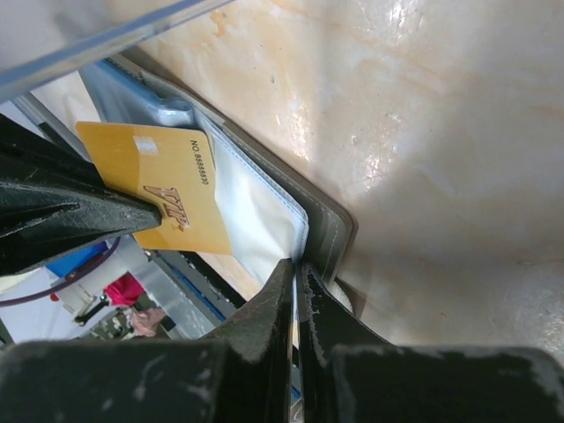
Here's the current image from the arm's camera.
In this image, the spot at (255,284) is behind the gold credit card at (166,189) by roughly 6 cm.
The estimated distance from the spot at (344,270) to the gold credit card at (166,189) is 9 cm.
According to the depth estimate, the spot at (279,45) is 9 cm from the camera.
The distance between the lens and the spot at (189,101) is 15 cm.
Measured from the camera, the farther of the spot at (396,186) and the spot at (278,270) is the spot at (278,270).
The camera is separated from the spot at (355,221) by 11 cm.
